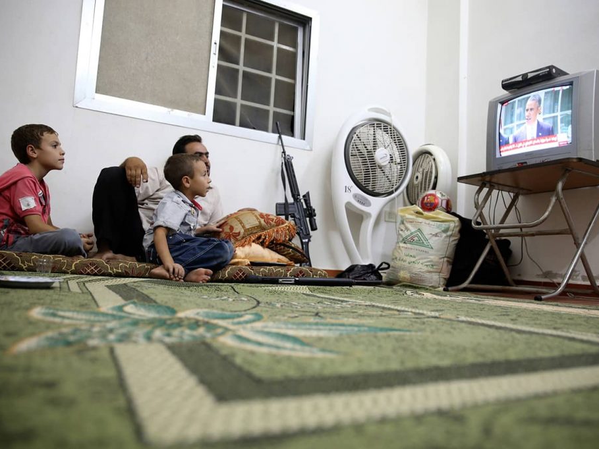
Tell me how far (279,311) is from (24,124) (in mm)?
1955

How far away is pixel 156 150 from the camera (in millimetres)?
2378

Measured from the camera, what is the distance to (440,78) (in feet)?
10.7

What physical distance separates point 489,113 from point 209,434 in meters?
2.48

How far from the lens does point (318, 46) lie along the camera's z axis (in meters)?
2.92

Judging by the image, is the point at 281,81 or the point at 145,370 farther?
the point at 281,81

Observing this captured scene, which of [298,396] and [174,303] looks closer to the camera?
[298,396]

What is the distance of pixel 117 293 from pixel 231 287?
49 cm

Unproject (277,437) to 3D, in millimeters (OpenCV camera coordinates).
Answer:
(-13, 126, 246)

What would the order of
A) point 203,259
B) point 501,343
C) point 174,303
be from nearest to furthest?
point 501,343
point 174,303
point 203,259

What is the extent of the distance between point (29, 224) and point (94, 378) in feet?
5.30

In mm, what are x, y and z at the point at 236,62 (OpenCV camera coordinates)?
(-412, -1057, 2733)

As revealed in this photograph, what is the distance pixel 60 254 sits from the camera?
5.52ft

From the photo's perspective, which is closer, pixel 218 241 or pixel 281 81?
pixel 218 241

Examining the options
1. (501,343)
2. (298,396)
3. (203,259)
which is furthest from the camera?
(203,259)

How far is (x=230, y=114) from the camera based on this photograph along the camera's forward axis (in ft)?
8.85

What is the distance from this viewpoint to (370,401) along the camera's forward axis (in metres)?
0.31

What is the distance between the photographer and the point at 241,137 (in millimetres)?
2616

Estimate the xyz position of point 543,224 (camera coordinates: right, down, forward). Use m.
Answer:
(1.43, 0.00, 2.40)

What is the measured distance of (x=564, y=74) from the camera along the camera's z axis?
2.03 metres

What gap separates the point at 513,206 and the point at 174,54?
2.17 meters

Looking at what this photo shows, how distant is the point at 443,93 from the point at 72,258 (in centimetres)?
282

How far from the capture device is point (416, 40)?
3358mm
